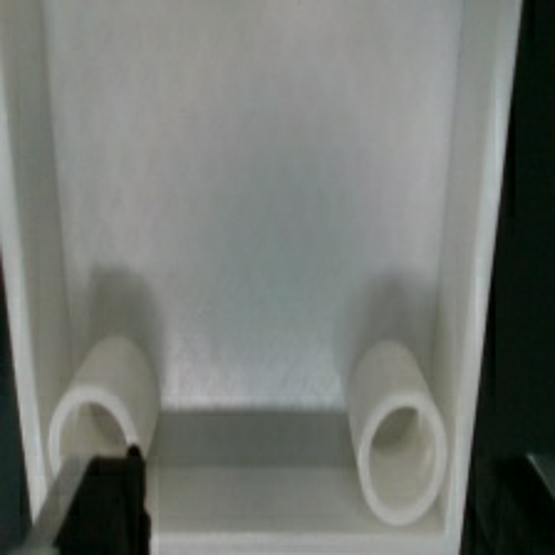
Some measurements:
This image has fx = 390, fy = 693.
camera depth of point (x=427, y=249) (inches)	6.2
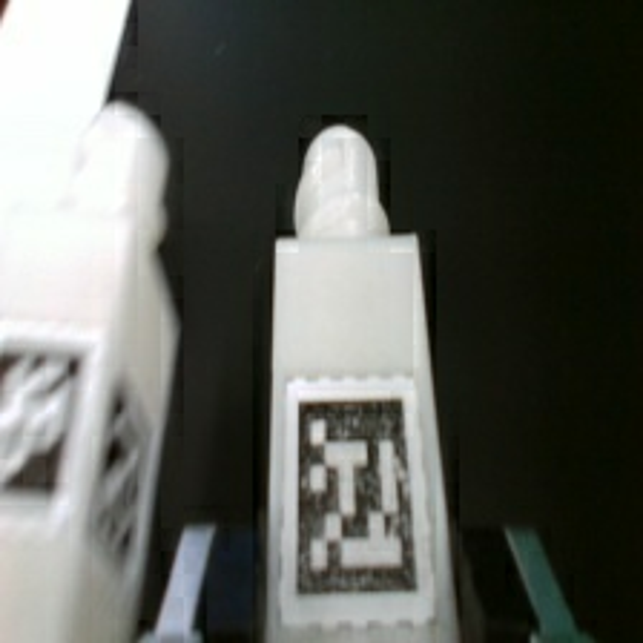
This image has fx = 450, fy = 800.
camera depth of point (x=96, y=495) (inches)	3.5
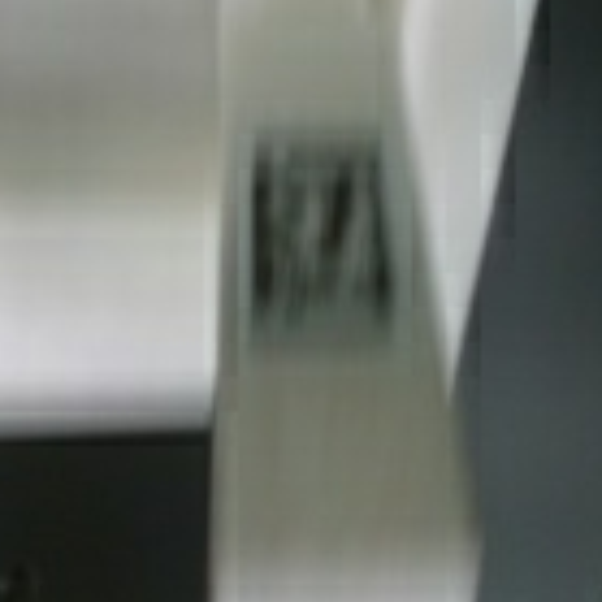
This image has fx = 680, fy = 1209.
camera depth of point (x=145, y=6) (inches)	6.0
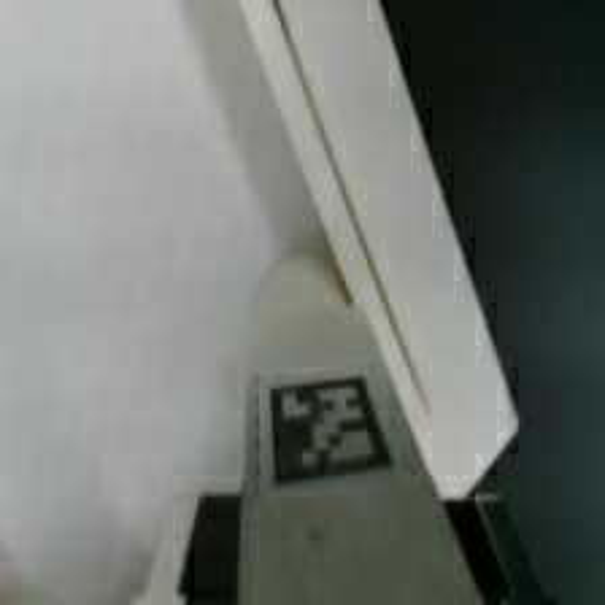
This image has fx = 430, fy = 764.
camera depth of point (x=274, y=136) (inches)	5.1
